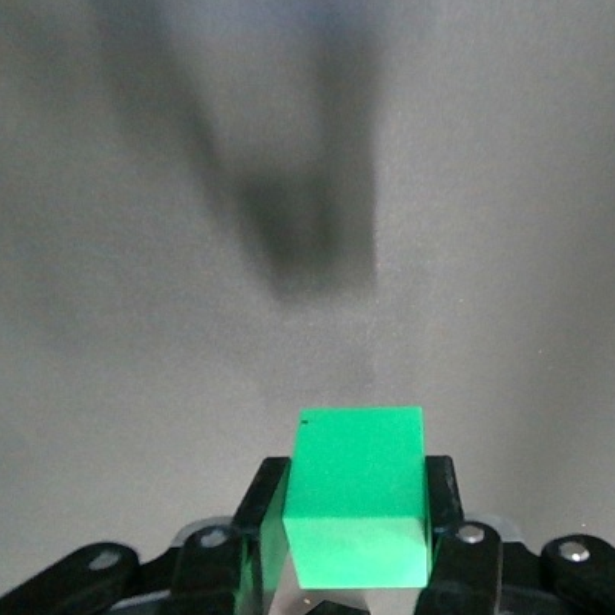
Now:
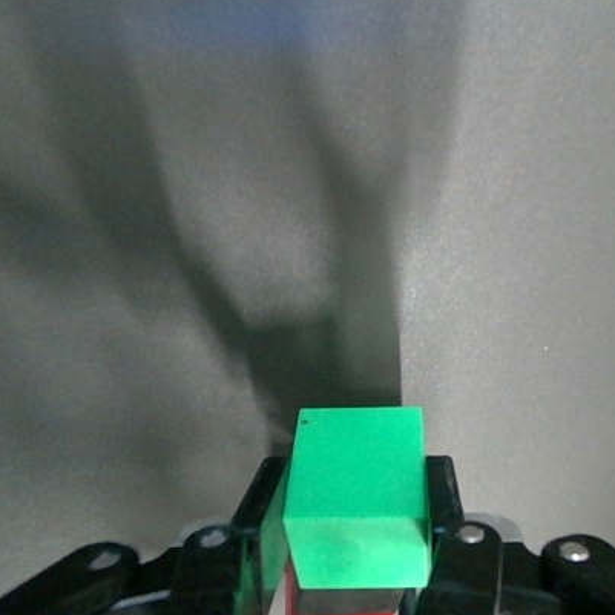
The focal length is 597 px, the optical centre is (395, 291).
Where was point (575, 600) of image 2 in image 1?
on the gripper
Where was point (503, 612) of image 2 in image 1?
on the gripper
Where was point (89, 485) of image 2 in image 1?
hidden
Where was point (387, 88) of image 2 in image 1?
[264, 406]
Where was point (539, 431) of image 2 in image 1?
hidden
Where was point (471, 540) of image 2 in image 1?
on the gripper
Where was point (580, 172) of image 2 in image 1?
hidden
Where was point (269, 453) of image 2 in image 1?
hidden
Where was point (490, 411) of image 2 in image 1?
hidden
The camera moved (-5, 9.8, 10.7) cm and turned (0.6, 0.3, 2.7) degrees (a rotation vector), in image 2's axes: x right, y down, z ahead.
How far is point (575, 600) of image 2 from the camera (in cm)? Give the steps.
Match in image 1: it moves with the camera, so can't triangulate
Depth ≈ 10.1 cm
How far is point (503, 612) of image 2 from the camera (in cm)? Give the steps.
Match in image 1: it moves with the camera, so can't triangulate
Depth ≈ 10.4 cm
